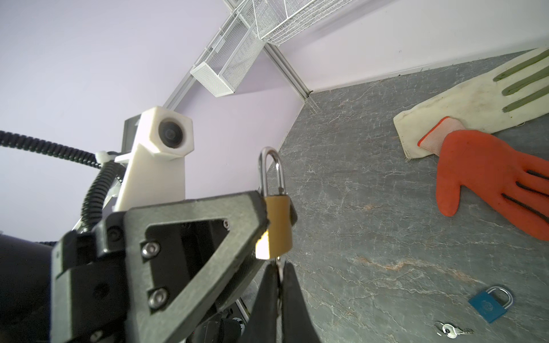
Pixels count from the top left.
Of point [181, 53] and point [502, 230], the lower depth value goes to point [502, 230].
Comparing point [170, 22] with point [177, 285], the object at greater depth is point [170, 22].
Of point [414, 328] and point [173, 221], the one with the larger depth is point [414, 328].
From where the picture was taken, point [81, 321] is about 0.083 m away.
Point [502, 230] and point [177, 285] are 0.403 m apart.
